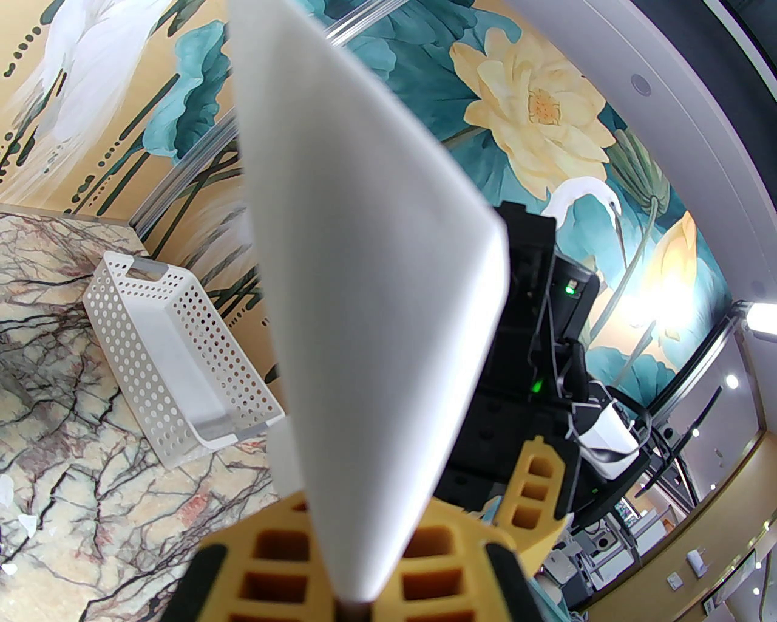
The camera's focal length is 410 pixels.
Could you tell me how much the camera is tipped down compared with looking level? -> 6°
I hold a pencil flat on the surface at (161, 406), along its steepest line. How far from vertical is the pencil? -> 5°
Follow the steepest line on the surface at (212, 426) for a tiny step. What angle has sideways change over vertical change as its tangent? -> 88°
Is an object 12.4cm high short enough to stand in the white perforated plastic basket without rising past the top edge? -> no
